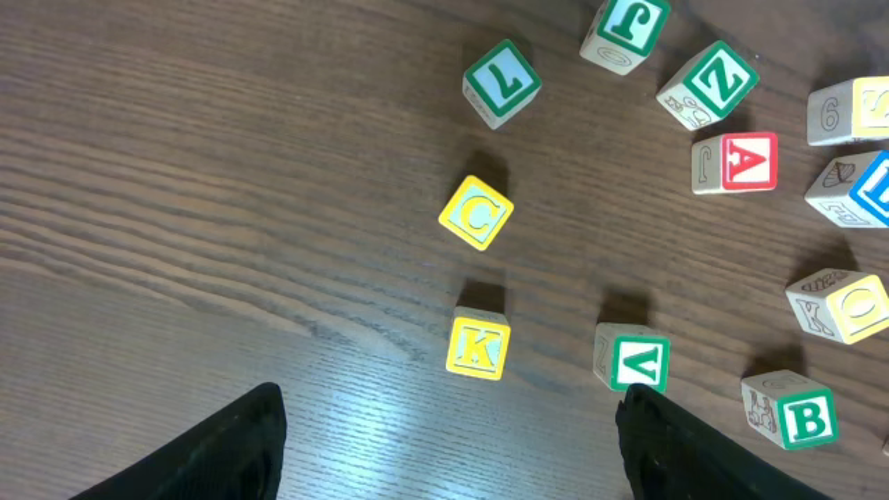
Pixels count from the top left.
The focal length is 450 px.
Query: Given that the block seen at (714, 81) won't move, must the yellow cube seen at (477, 213) go left or right to reach it?
(1) left
(2) right
Result: 2
Query: With respect to the picture, does the block seen at (714, 81) head down or up to reach the yellow cube seen at (477, 213)?
(1) up
(2) down
Result: 2
Query: Is the yellow cube seen at (477, 213) too wide for a 60 mm grip?
(1) Yes
(2) No
Result: 2
